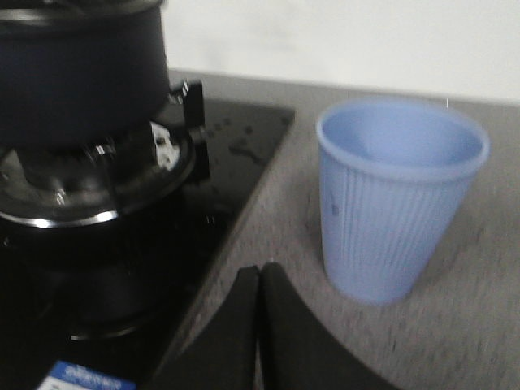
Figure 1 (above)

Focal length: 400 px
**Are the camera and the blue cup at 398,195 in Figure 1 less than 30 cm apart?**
yes

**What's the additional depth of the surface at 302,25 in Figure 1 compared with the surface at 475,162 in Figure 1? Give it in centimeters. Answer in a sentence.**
The offset in depth of the surface at 302,25 in Figure 1 relative to the surface at 475,162 in Figure 1 is 32.8 cm.

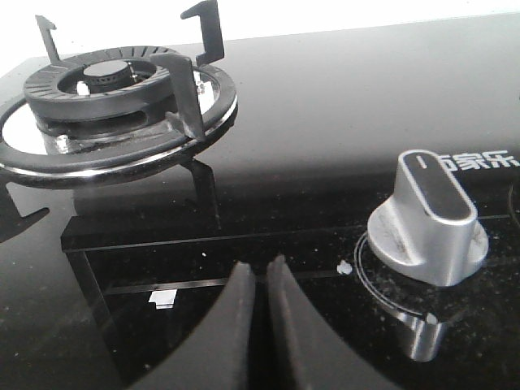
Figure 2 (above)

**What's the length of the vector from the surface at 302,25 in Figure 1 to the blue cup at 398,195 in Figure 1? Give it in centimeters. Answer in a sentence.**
The distance separating the surface at 302,25 in Figure 1 and the blue cup at 398,195 in Figure 1 is roughly 39.0 cm.

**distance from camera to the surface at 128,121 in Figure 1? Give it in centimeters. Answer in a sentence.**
Along the camera's viewing axis, the surface at 128,121 in Figure 1 is 29.3 cm out.

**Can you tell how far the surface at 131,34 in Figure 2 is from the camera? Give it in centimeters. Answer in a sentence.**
The surface at 131,34 in Figure 2 is at a depth of 54.8 cm.

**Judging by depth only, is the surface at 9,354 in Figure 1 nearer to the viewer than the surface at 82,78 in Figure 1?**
yes

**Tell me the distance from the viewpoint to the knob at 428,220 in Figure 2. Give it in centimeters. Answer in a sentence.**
The camera depth at the knob at 428,220 in Figure 2 is 12.8 cm.

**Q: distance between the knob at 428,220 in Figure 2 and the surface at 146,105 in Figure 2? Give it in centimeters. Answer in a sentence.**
distance from the knob at 428,220 in Figure 2 to the surface at 146,105 in Figure 2 is roughly 21.3 cm

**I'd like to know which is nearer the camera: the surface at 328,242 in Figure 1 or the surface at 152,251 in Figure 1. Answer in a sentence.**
When the surface at 328,242 in Figure 1 and the surface at 152,251 in Figure 1 are compared by distance to the camera, the closer is the surface at 328,242 in Figure 1.

